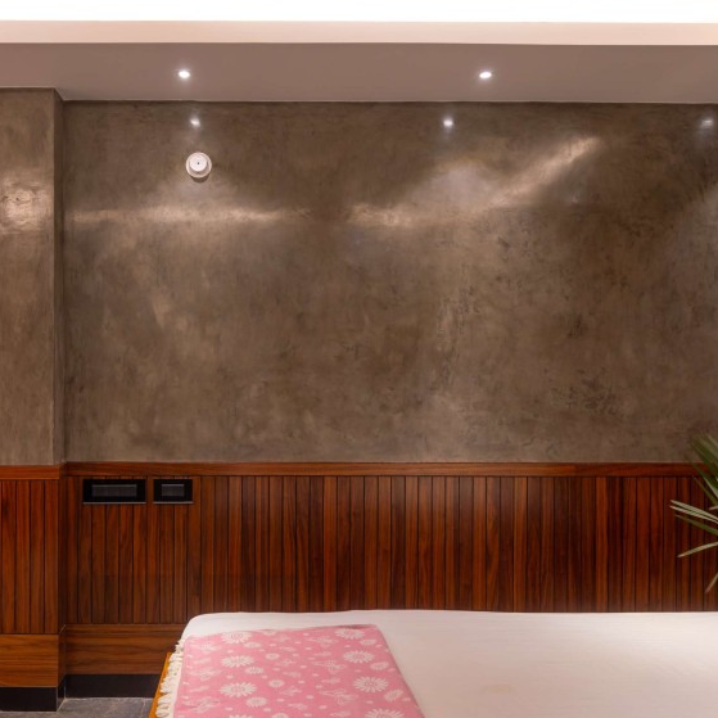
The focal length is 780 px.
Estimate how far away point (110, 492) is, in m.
3.72
